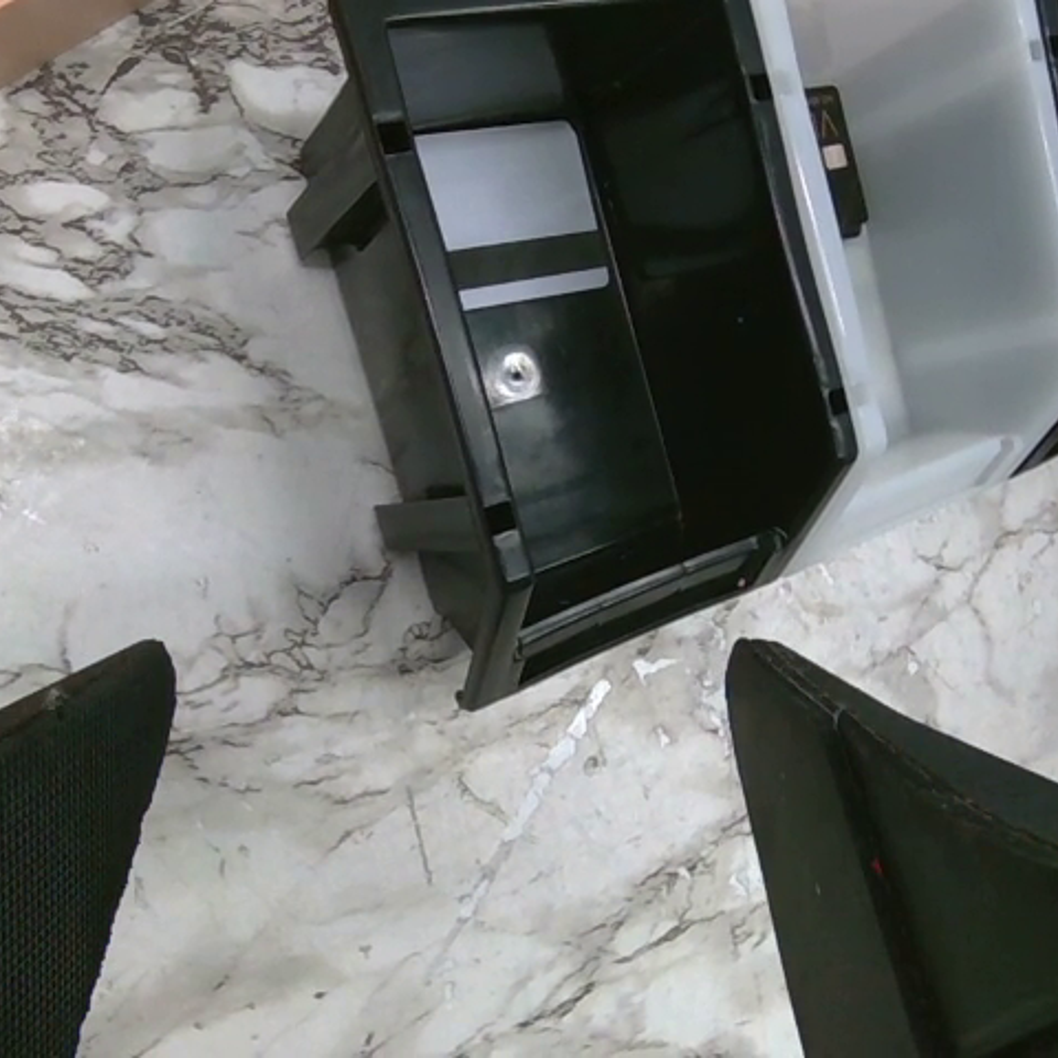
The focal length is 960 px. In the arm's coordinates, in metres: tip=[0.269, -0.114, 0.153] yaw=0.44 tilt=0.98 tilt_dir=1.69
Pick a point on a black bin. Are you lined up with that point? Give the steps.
Black bin: at (547, 210)
Where the gripper would land if lowered vertically: (254, 621)
Offset right in the image: about 0.094 m
Offset up in the image: about 0.134 m
Image right, in the arm's axes = (cos(yaw), sin(yaw)) = (cos(0.44), sin(0.44)) = (0.905, 0.426)
Image up, in the arm's axes = (-sin(yaw), cos(yaw)) = (-0.426, 0.905)
Move = offset right * image right + offset up * image up = 0.094 * (0.905, 0.426) + 0.134 * (-0.426, 0.905) = (0.028, 0.161) m
Target = tip + move = (0.269, -0.114) + (0.028, 0.161) = (0.297, 0.047) m
Distance to move = sqrt(0.028^2 + 0.161^2) = 0.163 m
Lined up (within 0.02 m)? 0.163 >= 0.02, so no
